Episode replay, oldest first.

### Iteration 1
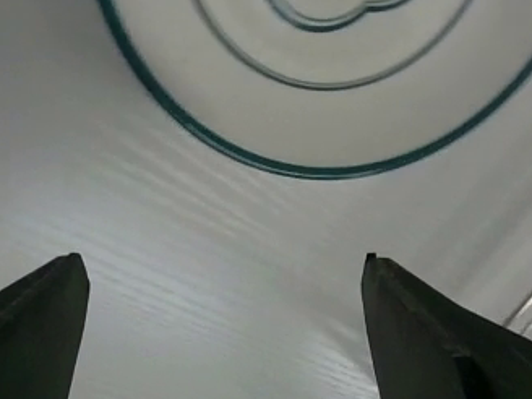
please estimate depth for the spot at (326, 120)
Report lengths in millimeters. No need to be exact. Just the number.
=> 232
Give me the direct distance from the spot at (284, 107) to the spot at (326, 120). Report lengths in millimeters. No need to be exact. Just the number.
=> 18
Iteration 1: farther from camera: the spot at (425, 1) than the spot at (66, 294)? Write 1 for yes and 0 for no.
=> 1
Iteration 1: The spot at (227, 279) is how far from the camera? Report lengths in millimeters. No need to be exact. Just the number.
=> 249

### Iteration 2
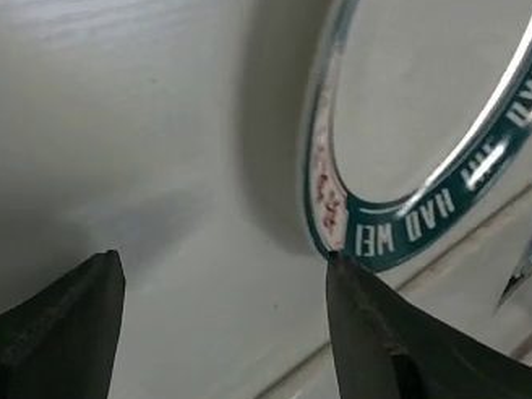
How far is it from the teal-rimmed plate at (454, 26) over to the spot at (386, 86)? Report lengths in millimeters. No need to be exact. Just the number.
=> 36
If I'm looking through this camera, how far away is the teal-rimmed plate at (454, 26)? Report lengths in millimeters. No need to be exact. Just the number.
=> 213
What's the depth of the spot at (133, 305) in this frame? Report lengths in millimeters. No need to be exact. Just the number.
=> 167
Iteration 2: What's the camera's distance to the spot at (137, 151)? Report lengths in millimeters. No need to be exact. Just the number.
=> 139
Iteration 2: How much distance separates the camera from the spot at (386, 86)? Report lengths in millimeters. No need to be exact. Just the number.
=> 201
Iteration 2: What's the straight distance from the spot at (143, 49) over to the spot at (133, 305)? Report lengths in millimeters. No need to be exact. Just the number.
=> 72
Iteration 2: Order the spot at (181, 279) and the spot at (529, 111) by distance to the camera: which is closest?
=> spot at (181, 279)
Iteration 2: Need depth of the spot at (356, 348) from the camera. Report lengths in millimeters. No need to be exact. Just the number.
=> 114
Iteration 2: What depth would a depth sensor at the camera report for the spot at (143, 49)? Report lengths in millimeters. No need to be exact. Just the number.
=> 126
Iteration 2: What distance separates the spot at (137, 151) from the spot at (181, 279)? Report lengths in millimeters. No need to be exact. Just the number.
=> 49
